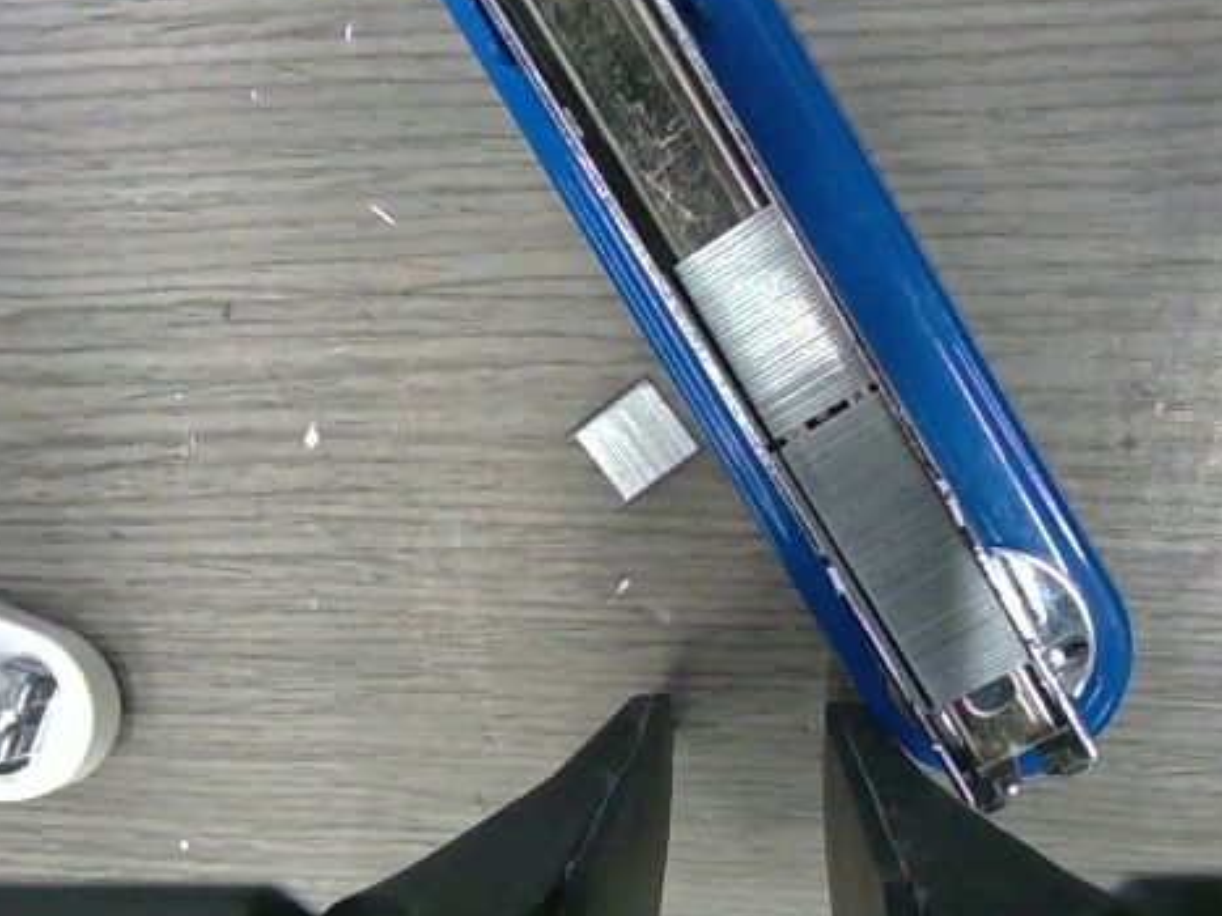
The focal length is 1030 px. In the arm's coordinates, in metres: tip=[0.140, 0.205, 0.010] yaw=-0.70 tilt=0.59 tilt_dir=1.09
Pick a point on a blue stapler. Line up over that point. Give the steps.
Blue stapler: at (660, 85)
Going straight down, the gripper lands at: (749, 714)
Error right in the image ≈ -0.004 m
Error up in the image ≈ 0.081 m
Image right, in the arm's axes = (cos(yaw), sin(yaw)) = (cos(-0.70), sin(-0.70)) = (0.765, -0.644)
Image up, in the arm's axes = (-sin(yaw), cos(yaw)) = (0.644, 0.765)
Move = error right × image right + error up × image up = -0.004 × (0.765, -0.644) + 0.081 × (0.644, 0.765) = (0.049, 0.065) m
Goal = tip + move = (0.140, 0.205) + (0.049, 0.065) = (0.189, 0.270) m
Distance to move = √(0.049² + 0.065²) = 0.081 m
Lined up already (within 0.02 m)? 0.081 ≥ 0.02, so no
